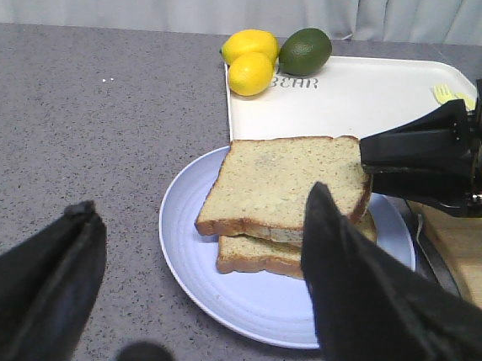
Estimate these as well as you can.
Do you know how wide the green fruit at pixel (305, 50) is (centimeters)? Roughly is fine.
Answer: Around 8 cm, I'd say.
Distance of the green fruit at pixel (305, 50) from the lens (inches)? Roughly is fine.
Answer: About 24 in from the camera.
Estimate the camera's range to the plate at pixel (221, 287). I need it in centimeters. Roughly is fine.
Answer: Roughly 35 cm.
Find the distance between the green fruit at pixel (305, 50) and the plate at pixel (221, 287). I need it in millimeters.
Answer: Roughly 385 mm in a straight line.
